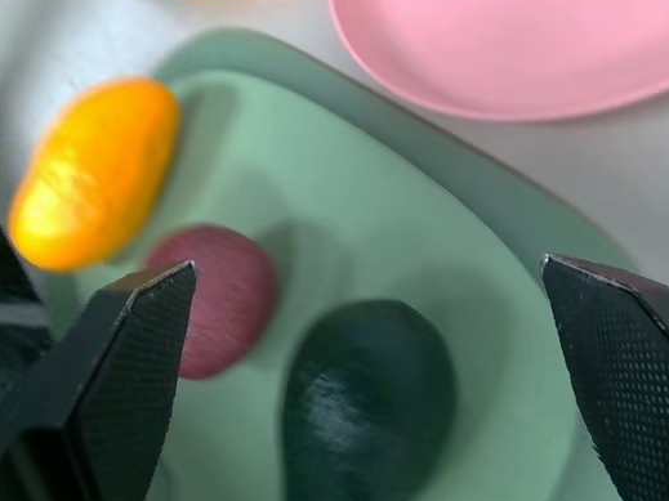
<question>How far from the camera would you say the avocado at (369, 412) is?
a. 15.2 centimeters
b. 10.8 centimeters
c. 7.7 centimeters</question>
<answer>a</answer>
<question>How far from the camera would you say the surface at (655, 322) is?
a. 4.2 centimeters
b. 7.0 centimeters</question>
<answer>b</answer>
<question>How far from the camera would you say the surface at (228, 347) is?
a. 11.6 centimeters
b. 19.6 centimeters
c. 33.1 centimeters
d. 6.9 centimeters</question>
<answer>b</answer>
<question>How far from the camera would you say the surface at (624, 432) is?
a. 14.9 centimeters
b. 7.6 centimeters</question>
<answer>b</answer>
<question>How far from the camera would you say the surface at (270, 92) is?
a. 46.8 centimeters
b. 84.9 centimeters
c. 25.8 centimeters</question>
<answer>c</answer>
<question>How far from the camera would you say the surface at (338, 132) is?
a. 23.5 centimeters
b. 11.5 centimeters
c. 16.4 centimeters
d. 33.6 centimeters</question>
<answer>a</answer>
